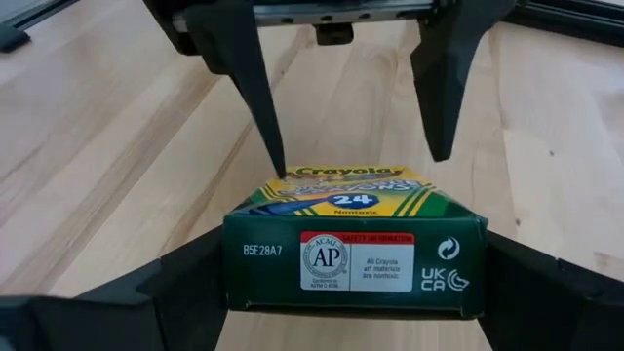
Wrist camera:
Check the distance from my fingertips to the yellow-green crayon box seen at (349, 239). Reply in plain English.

Something like 3.2 cm.

